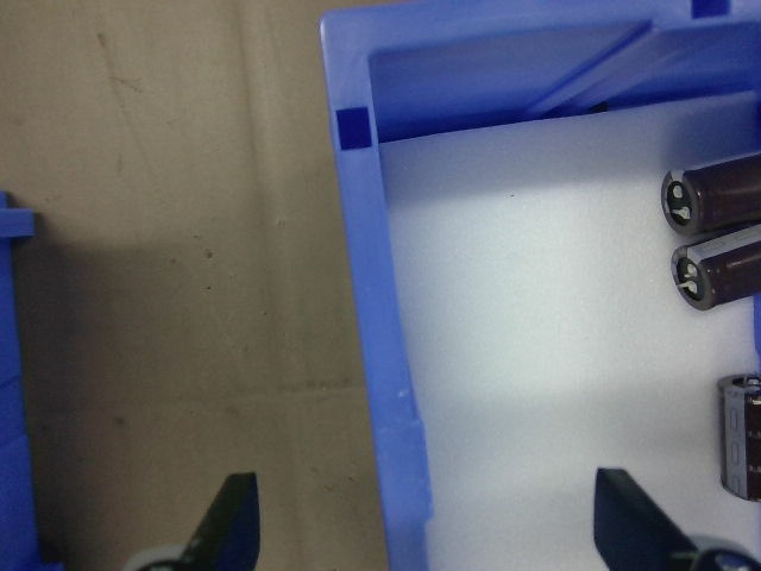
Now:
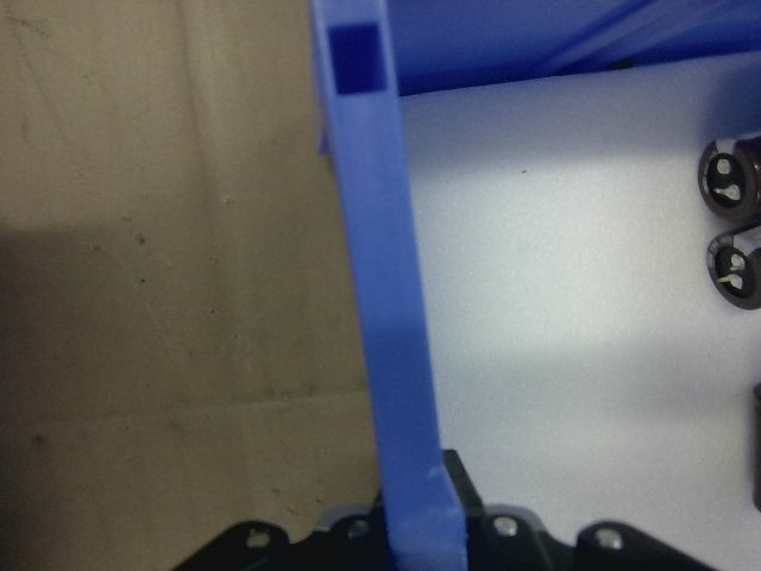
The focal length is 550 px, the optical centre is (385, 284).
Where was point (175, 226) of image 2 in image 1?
[236, 243]
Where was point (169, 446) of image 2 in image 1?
[226, 427]
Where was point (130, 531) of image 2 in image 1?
[191, 501]
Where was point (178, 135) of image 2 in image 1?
[241, 169]
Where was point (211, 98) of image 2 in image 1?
[268, 140]
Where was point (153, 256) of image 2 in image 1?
[218, 267]
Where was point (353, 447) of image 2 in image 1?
hidden
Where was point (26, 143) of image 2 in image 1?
[119, 176]
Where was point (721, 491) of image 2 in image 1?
[696, 471]
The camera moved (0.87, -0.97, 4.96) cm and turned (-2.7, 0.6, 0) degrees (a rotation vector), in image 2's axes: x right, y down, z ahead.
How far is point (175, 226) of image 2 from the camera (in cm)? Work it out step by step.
Same point in image 1: (236, 243)
Lens distortion: small
Corrected for the turn = (236, 243) rotated by (2.7, -0.6, 0) degrees = (229, 217)
Parallax in x = 229 - 175 = 54 px
Pixels from centre = 229 - 385 = -156 px
Depth = (focal length * move right - pixels from centre * move ahead) / parallax = (550 * 0.87 - (-156) * 4.96) / 54 = (478.5 - (-773.76)) / 54 = 1252.26 / 54 = 23.2 cm
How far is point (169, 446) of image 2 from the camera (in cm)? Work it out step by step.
Same point in image 1: (226, 427)
Lens distortion: small
Corrected for the turn = (226, 427) rotated by (2.7, -0.6, 0) degrees = (222, 400)
Parallax in x = 222 - 169 = 53 px
Pixels from centre = 222 - 385 = -163 px
Depth = (focal length * move right - pixels from centre * move ahead) / parallax = (550 * 0.87 - (-163) * 4.96) / 53 = (478.5 - (-808.48)) / 53 = 1286.98 / 53 = 24.3 cm
